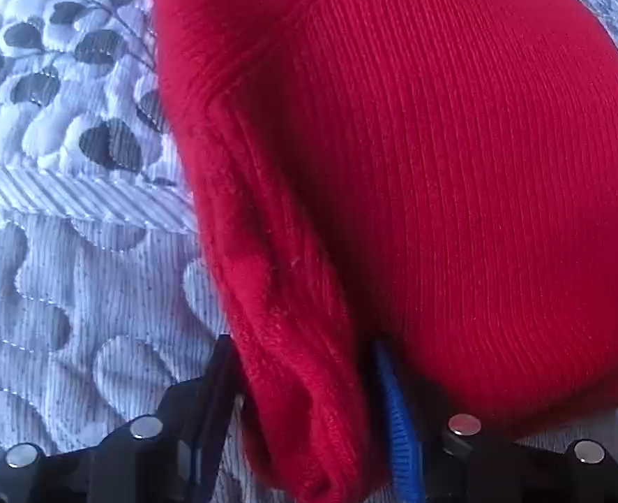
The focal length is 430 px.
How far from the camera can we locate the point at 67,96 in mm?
135

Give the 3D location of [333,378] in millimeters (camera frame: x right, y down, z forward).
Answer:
(6, 30, 99)

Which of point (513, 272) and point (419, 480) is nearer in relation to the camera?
point (419, 480)

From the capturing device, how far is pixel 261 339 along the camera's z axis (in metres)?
0.10

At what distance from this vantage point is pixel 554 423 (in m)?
0.14

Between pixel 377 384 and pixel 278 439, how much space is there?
1.15 inches

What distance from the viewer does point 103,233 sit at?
0.12 meters

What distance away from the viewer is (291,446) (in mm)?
103

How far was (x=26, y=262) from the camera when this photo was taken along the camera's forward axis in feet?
0.37

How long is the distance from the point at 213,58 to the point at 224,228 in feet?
0.17

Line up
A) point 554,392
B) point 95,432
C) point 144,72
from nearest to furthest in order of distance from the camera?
point 95,432, point 554,392, point 144,72

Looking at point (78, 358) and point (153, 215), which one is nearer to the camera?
point (78, 358)

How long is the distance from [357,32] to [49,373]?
14.2 centimetres

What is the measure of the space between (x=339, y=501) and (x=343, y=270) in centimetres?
6.4

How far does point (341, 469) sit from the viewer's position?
9.7 cm

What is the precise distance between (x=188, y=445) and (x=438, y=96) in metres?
0.12

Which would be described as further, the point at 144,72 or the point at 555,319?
the point at 144,72

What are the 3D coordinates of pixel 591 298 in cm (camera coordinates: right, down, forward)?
(10.1, 1.8, 12.9)

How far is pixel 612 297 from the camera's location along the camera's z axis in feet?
0.43

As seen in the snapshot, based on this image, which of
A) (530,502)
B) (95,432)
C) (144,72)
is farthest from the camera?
(144,72)

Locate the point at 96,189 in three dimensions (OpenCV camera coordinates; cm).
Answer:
(-7.0, -2.0, 12.8)

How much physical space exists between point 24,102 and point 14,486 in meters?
0.14

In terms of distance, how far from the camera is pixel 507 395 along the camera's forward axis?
12.0 centimetres
